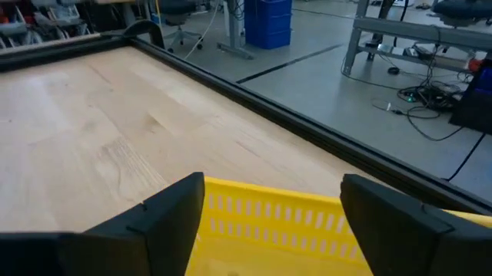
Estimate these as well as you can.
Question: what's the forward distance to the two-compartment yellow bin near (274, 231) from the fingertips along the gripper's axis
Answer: Around 0.046 metres to go.

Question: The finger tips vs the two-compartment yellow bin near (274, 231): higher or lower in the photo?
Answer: In the photo, the finger tips appear higher than the two-compartment yellow bin near (274, 231).

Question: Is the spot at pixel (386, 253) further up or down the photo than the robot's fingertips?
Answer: The spot at pixel (386, 253) is further down in the photo.

